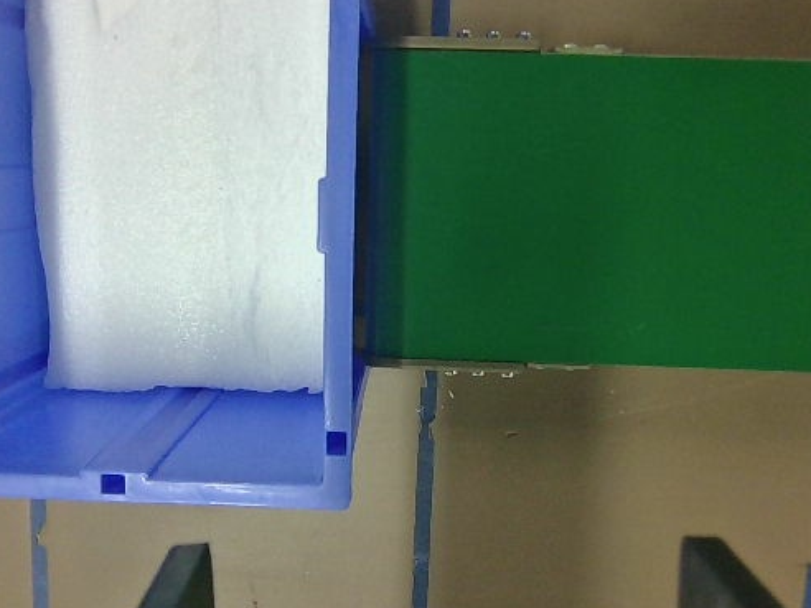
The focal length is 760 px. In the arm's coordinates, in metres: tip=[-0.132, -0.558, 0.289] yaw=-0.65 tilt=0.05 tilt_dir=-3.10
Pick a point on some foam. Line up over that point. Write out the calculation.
Foam: at (180, 17)
Spot straight below the gripper: (423, 342)
Offset right in the image ≈ -0.125 m
Offset up in the image ≈ 0.163 m
Image right, in the arm's axes = (cos(yaw), sin(yaw)) = (cos(-0.65), sin(-0.65)) = (0.796, -0.605)
Image up, in the arm's axes = (-sin(yaw), cos(yaw)) = (0.605, 0.796)
Move = offset right · image right + offset up · image up = -0.125 · (0.796, -0.605) + 0.163 · (0.605, 0.796) = (-0.001, 0.205) m
New position = tip + move = (-0.132, -0.558) + (-0.001, 0.205) = (-0.133, -0.353) m
Length of the move = √((-0.001)² + 0.205²) = 0.205 m
Lined up before the move (within 0.02 m)? 0.205 ≥ 0.02, so no
